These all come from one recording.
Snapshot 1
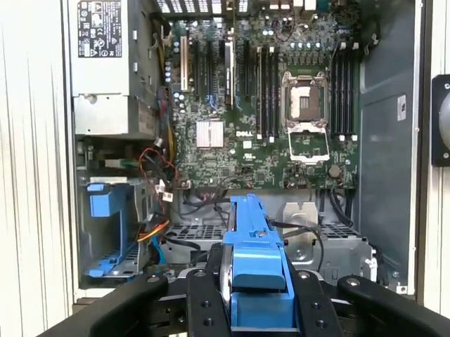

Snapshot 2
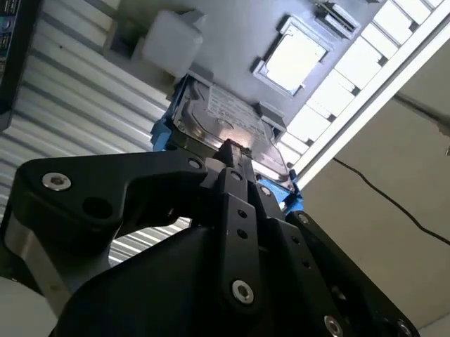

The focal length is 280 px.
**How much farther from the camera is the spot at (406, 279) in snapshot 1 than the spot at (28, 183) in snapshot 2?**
0.264 m

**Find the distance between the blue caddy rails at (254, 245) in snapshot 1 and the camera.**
0.113 m

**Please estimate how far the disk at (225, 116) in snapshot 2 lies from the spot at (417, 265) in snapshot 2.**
2.096 m

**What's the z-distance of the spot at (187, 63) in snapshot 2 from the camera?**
0.164 m

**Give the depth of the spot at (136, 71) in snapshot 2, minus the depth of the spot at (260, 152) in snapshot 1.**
-0.165 m

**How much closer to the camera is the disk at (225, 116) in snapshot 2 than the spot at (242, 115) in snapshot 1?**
0.229 m

